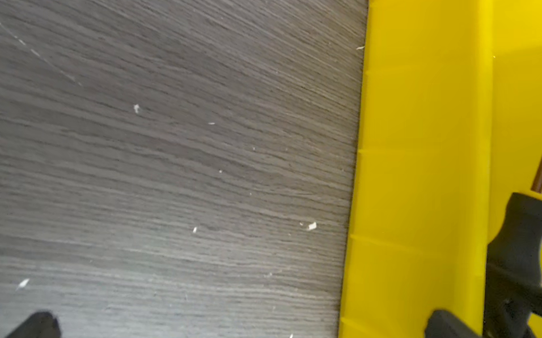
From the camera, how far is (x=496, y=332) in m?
0.188

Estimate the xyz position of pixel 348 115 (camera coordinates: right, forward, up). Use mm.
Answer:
(46, 239, 32)

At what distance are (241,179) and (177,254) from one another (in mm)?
46

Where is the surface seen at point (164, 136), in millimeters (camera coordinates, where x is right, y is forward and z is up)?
(-48, 165, 14)

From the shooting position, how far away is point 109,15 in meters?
0.148

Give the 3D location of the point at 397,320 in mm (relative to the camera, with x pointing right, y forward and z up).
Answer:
(59, 199, -66)

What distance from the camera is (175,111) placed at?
0.168 meters

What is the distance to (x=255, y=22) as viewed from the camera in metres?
0.195

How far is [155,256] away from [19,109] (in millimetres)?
77

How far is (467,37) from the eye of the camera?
0.607ft

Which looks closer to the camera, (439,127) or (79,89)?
(79,89)

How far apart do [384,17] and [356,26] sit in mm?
17

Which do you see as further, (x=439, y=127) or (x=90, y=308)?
(x=439, y=127)

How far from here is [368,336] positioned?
21.2 cm

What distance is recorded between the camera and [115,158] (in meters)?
0.151

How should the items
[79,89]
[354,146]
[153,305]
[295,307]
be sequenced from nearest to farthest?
[79,89] → [153,305] → [295,307] → [354,146]

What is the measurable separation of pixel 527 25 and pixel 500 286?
0.180 meters

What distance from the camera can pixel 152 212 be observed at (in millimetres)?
162

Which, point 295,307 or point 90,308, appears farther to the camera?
point 295,307

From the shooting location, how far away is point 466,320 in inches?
6.71

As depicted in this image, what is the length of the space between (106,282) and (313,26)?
0.548 feet

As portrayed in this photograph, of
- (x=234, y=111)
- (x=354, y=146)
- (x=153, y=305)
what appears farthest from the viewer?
(x=354, y=146)

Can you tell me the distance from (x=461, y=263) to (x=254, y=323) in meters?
0.097
